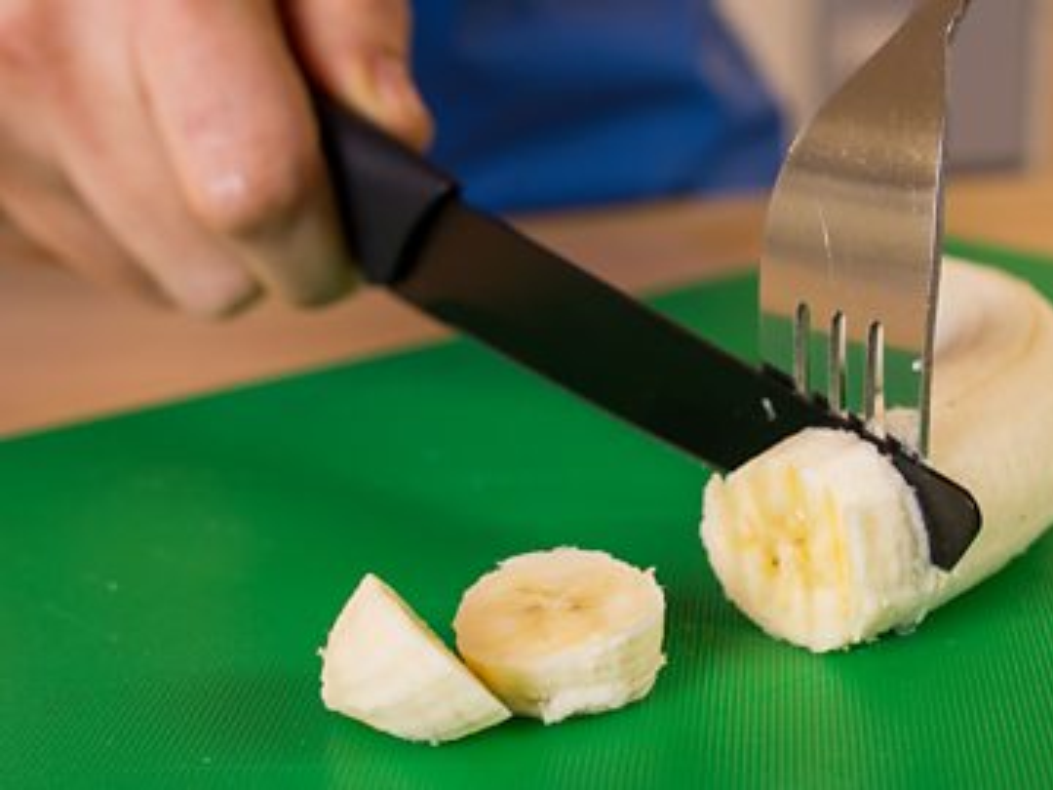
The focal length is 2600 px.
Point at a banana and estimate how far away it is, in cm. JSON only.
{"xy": [861, 510], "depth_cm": 35.2}
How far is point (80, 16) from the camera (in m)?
0.43
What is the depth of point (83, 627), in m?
0.37
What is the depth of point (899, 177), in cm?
35.4
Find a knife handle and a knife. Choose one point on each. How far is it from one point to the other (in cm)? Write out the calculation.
Knife handle: pixel (378, 191), depth: about 42.4 cm
Knife: pixel (580, 326), depth: about 40.3 cm
Offset across the image: about 4.1 cm
Depth offset = 42.4 - 40.3 = 2.1 cm
Distance = sqrt(offset across the image^2 + depth offset^2) = sqrt(4.1^2 + 2.1^2) = 4.6 cm
